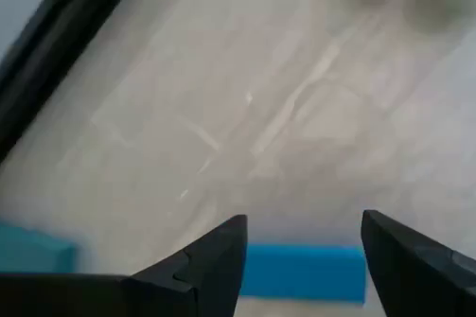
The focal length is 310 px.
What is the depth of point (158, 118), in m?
0.164
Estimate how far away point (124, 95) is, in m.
0.165
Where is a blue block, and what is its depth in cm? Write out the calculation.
Position in the image: (292, 271)
Endpoints: (302, 298), (305, 245)
Apparent size = √((305 - 302)² + (298 - 245)²) = 53 px
Actual size ≈ 2.5 cm
Distance = focal length × actual size / apparent size = 310 × 2.5 / 53 = 14.6 cm
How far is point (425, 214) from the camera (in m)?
0.150
